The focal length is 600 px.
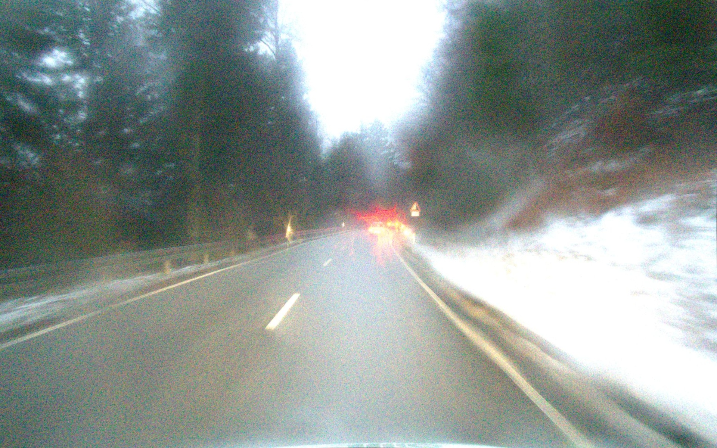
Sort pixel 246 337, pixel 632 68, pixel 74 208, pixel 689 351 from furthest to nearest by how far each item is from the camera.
1. pixel 74 208
2. pixel 632 68
3. pixel 246 337
4. pixel 689 351

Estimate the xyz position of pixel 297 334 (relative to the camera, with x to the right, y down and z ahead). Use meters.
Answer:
(-0.93, 1.50, 8.34)

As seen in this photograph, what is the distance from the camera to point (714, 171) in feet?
31.9

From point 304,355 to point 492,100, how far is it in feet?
68.8

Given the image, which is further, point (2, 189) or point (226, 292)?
point (2, 189)

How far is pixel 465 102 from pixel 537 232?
52.6 ft

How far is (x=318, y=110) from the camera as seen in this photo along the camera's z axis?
1916 inches

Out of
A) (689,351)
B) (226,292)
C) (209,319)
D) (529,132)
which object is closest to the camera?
(689,351)

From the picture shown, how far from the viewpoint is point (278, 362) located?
662 centimetres

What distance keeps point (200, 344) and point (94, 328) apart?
198 cm

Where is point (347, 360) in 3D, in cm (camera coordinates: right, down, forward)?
(-19, 151, 680)

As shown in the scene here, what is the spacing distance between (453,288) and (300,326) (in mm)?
5882

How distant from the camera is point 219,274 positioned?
640 inches

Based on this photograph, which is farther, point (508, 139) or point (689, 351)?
point (508, 139)

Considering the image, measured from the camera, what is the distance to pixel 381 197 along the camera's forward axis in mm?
45530

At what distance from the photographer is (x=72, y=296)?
11.5m

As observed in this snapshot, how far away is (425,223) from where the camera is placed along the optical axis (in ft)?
149

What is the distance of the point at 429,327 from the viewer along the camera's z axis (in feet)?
28.5

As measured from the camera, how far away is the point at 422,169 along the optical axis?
4540cm

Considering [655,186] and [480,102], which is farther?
[480,102]

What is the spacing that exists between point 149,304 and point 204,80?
16364 mm

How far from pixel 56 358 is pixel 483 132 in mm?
23959

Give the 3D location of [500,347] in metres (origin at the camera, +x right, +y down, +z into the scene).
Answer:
(1.66, 1.48, 7.35)
